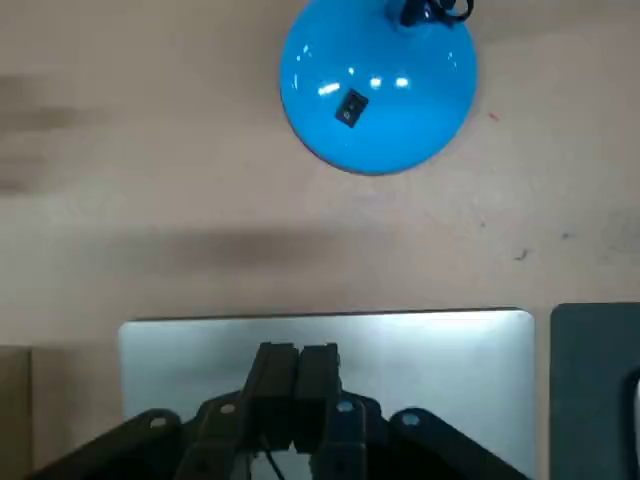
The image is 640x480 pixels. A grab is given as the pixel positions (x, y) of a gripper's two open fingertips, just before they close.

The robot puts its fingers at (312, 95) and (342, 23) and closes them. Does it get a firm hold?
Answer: No

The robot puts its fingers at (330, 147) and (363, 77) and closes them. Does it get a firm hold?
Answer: Yes

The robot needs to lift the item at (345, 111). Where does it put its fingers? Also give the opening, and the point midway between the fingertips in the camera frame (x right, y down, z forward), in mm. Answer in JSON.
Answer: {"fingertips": [[327, 100], [372, 129]], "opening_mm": 37, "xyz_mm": [19, -89, 267]}

